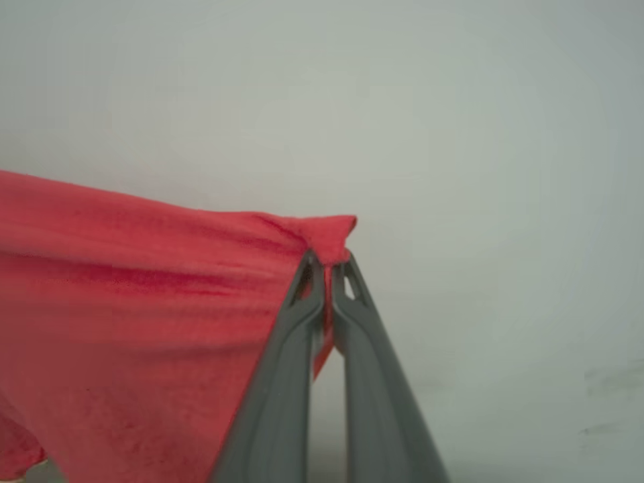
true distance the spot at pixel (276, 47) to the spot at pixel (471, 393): 37.4 cm.
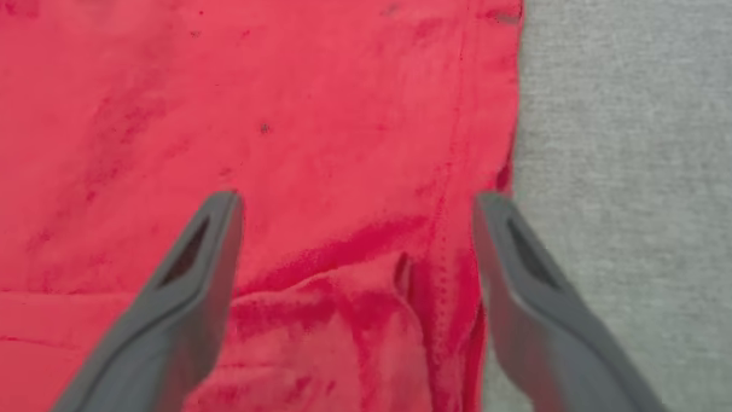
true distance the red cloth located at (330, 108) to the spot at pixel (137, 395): 12.5 cm.
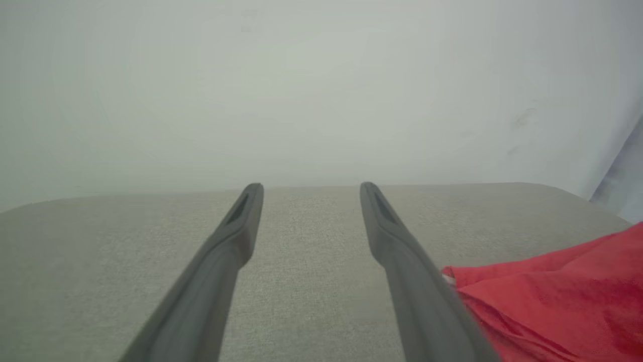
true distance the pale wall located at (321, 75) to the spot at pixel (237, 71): 17.0 cm.
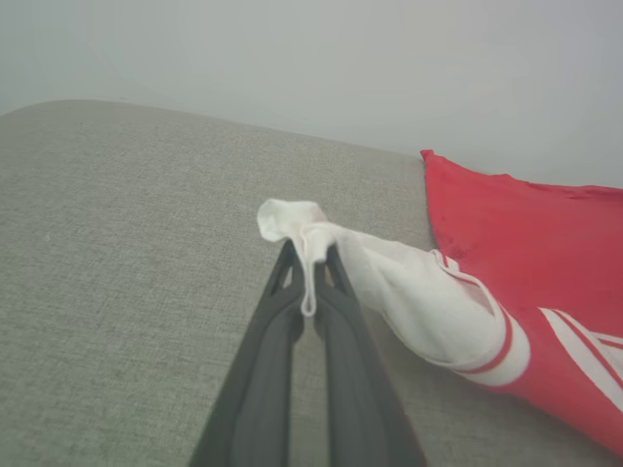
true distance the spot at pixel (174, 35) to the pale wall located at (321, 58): 23.4 cm.
